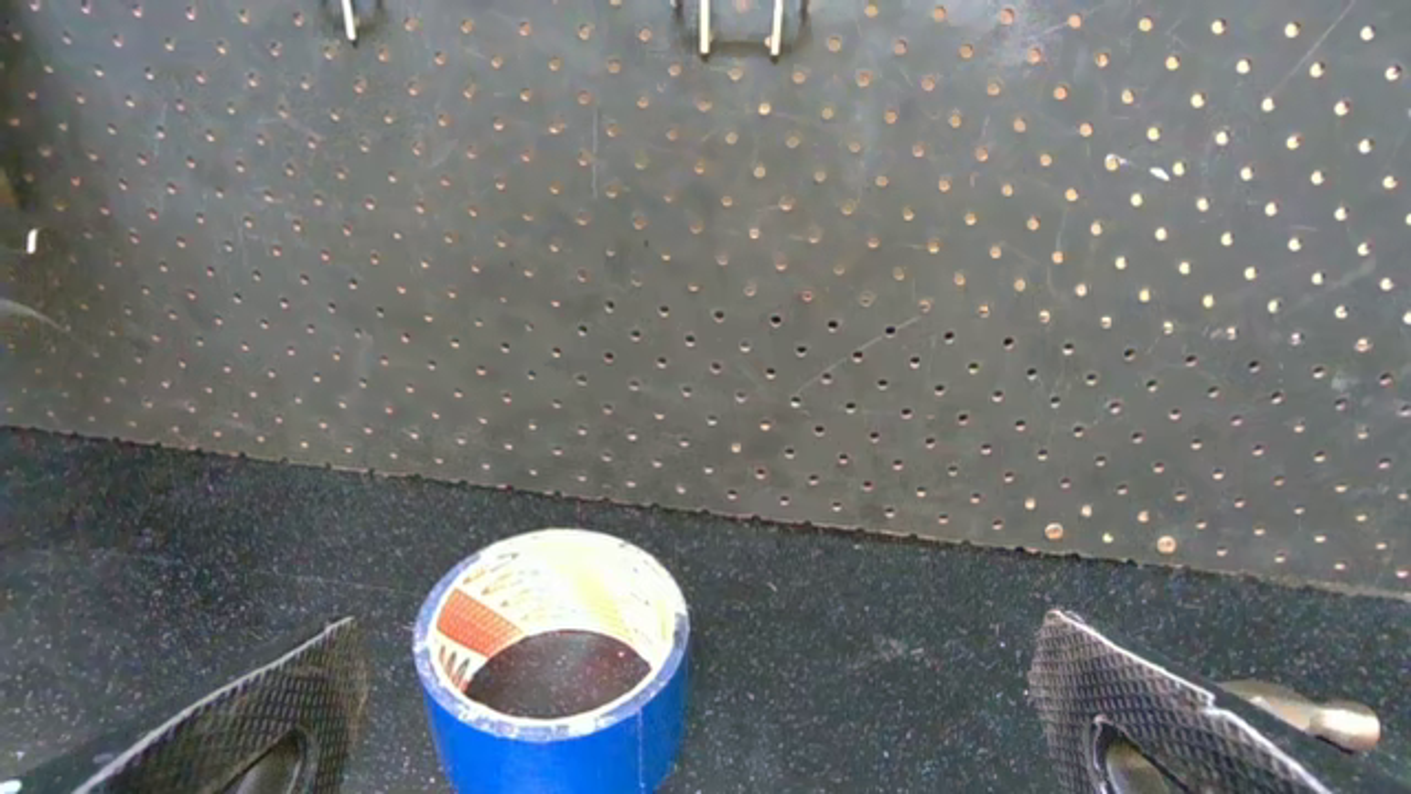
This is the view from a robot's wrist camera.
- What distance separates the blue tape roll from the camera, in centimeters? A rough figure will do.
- 28 centimetres
